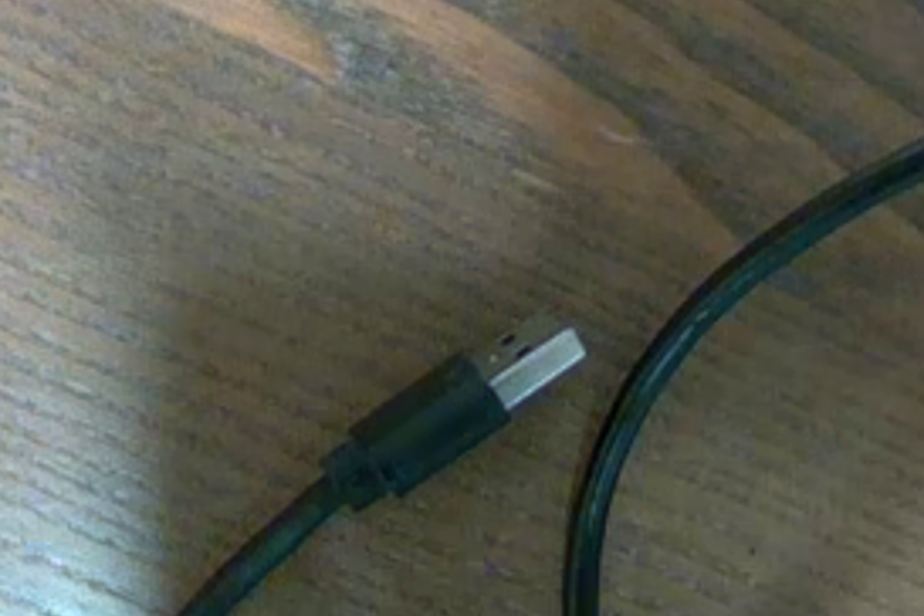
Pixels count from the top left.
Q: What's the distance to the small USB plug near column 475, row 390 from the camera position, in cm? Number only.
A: 14.4
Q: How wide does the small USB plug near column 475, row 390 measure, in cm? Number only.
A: 1.1
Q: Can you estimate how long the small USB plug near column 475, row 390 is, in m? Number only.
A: 0.037
